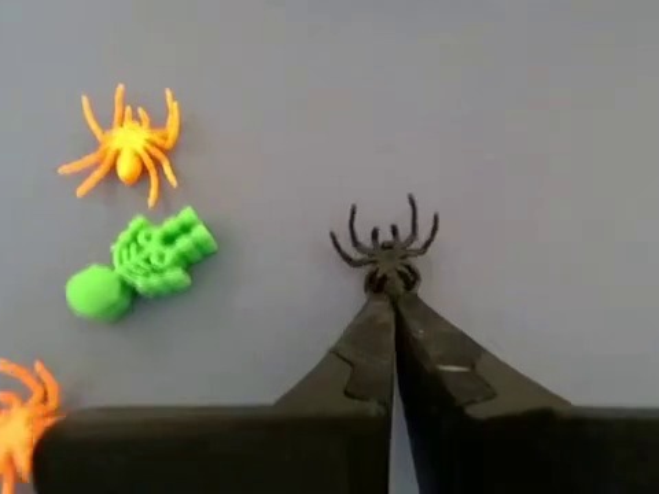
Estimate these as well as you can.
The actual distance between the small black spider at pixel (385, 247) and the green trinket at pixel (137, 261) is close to 6 cm.
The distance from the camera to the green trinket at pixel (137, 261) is 11 cm.
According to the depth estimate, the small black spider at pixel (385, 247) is 12 cm from the camera.
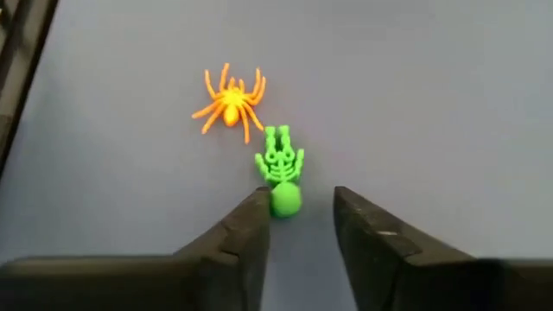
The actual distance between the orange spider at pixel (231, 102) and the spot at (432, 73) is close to 10 cm.
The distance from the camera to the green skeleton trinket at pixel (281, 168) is 11 cm.
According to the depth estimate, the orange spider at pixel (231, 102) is 12 cm from the camera.
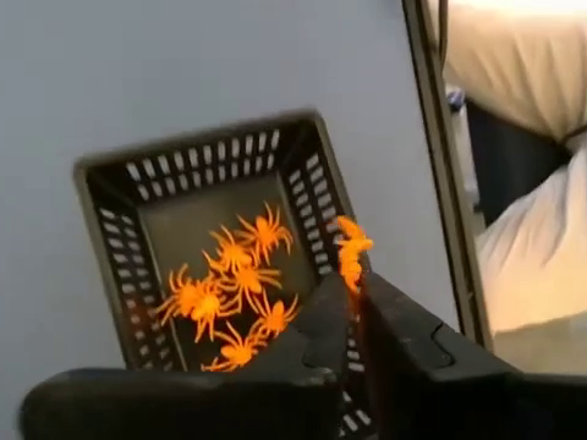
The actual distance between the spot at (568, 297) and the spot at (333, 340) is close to 63 cm.
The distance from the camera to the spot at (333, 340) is 7 cm.
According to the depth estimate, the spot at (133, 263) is 18 cm from the camera.
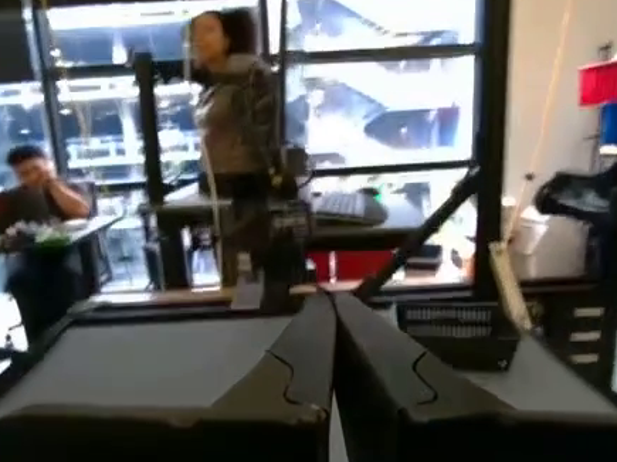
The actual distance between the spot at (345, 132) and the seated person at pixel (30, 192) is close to 218 cm.
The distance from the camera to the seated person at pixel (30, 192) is 219 cm.
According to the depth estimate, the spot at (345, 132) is 350 cm from the camera.
